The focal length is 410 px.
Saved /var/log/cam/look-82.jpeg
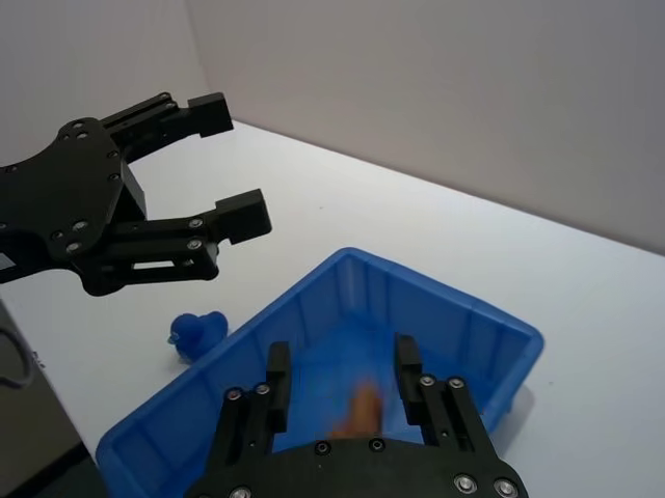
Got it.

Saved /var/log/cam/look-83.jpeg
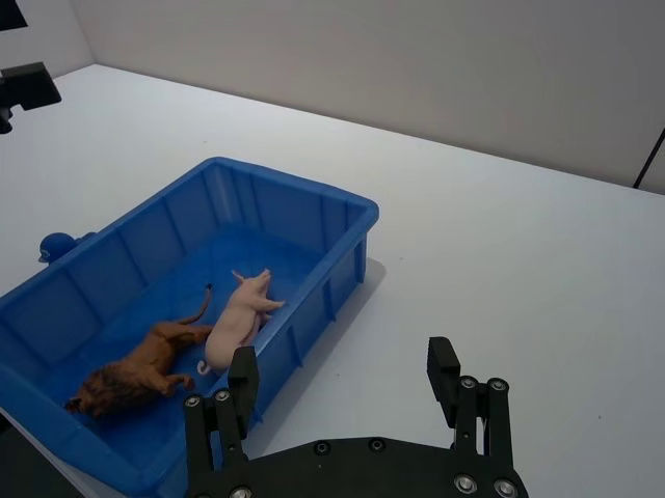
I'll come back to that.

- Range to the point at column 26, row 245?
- around 41.2 centimetres
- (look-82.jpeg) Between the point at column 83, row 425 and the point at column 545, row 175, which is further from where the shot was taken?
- the point at column 545, row 175
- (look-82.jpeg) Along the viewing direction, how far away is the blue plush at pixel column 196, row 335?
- around 35.1 centimetres
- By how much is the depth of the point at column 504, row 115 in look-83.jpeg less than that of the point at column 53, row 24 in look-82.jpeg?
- 13.5 centimetres
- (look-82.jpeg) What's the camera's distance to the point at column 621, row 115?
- around 38.9 centimetres
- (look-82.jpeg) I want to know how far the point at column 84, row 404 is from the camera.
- around 34.6 centimetres
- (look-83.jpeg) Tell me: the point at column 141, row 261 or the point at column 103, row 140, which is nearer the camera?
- the point at column 141, row 261
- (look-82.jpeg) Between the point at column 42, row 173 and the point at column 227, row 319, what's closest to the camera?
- the point at column 42, row 173
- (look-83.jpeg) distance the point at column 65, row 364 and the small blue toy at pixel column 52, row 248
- around 10.4 centimetres
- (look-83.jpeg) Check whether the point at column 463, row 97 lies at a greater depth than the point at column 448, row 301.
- yep
